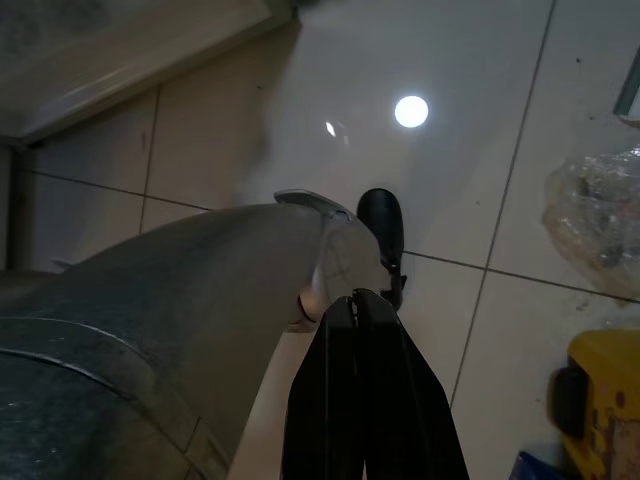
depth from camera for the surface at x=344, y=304 Its depth is about 0.100 m.
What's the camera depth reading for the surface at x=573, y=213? Its depth is about 0.561 m.
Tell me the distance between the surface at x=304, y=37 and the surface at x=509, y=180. Straight line: 0.379 m.
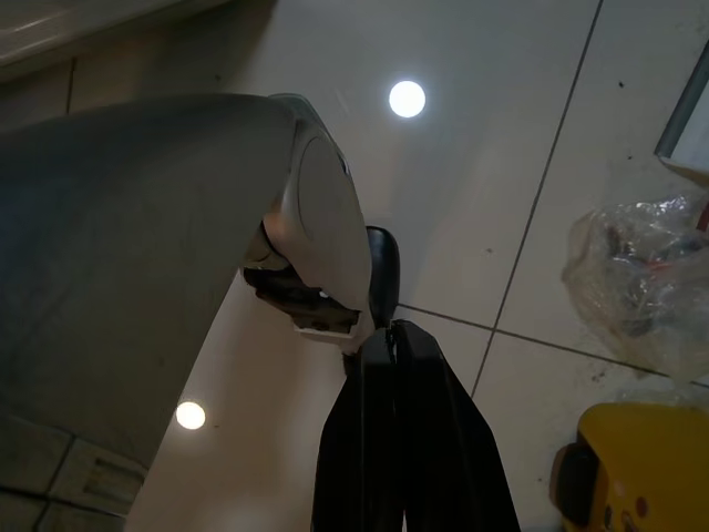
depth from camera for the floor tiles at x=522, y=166 Its depth is about 0.537 m.
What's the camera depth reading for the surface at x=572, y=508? Its depth is about 0.552 m.
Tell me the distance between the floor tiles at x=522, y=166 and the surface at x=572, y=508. Straight line: 0.424 m.
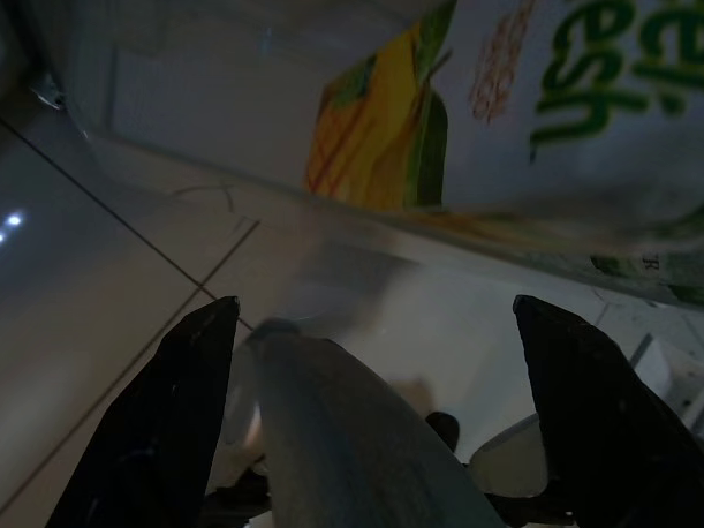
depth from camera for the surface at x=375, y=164 Its depth is about 0.172 m.
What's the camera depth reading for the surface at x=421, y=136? Its depth is about 0.142 m.
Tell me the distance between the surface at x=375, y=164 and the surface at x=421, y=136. Straight line: 0.032 m.
